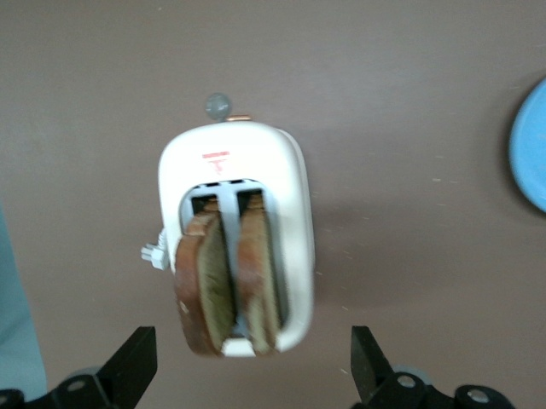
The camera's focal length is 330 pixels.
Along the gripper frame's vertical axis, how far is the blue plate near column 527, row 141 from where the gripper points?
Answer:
up: 0.12 m
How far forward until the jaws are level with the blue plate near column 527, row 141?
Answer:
roughly 0.25 m
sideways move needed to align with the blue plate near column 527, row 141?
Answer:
right: 0.32 m
